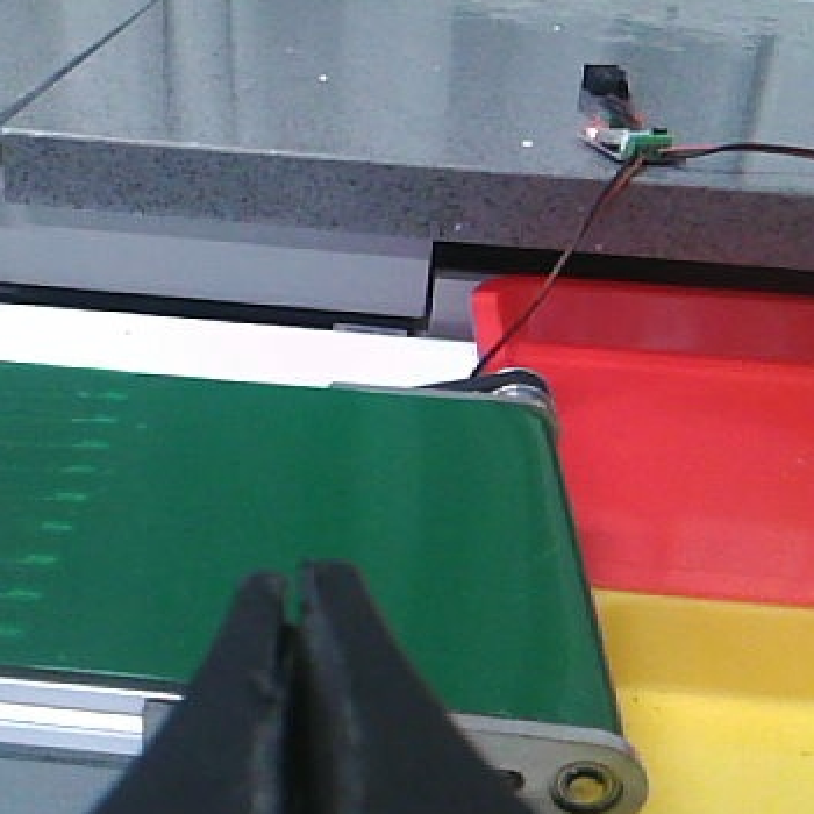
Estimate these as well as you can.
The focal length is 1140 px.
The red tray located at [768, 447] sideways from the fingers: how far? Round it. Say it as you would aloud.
right twenty-one centimetres
